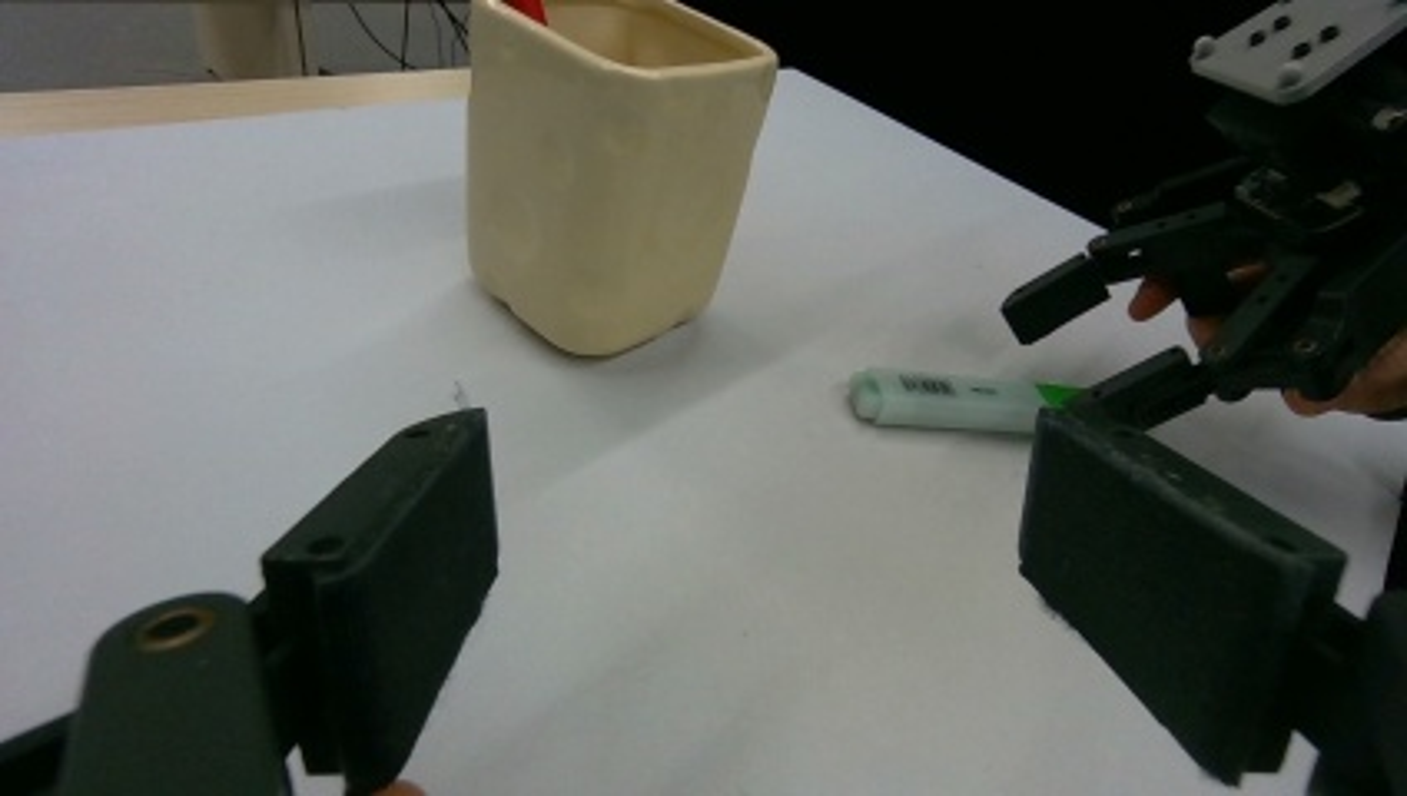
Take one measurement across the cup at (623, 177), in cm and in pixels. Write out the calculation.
Actual size ≈ 10.0 cm
Opposite edges: (469, 177), (748, 177)
Apparent size = 748 - 469 = 279 px
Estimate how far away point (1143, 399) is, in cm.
24.2
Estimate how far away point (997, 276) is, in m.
0.417
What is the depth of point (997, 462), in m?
0.289
